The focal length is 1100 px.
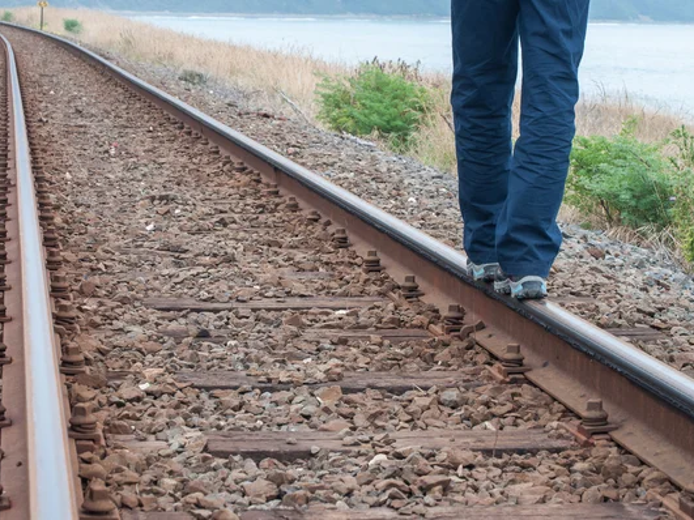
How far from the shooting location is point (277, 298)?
439 centimetres

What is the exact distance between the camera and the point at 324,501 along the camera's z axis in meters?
2.58

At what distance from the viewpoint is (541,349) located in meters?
3.58

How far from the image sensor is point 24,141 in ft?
26.0

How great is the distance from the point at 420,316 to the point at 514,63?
99cm

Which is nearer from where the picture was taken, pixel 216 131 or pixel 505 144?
pixel 505 144

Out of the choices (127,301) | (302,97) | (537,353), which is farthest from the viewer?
(302,97)

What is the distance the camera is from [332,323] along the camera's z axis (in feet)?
13.2

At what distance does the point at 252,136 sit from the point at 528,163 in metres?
6.14

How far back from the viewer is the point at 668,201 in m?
6.74

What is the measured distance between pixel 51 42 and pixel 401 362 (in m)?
24.0

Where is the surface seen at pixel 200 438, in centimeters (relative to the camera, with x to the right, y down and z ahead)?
(-39, 47, 292)

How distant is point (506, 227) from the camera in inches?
147

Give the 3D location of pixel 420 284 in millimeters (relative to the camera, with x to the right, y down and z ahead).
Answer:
(303, 100, 4551)

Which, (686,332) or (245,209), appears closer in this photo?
(686,332)

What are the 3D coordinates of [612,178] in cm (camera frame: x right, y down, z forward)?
(166, -51, 689)

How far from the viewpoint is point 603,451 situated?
2.90 meters

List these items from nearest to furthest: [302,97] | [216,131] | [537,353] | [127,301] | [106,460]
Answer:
1. [106,460]
2. [537,353]
3. [127,301]
4. [216,131]
5. [302,97]

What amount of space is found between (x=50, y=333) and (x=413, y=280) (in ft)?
5.49

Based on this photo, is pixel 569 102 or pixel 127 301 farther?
pixel 127 301

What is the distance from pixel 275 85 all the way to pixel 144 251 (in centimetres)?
1121

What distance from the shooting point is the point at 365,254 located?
5095 millimetres

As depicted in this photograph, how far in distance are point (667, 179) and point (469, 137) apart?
3198 millimetres
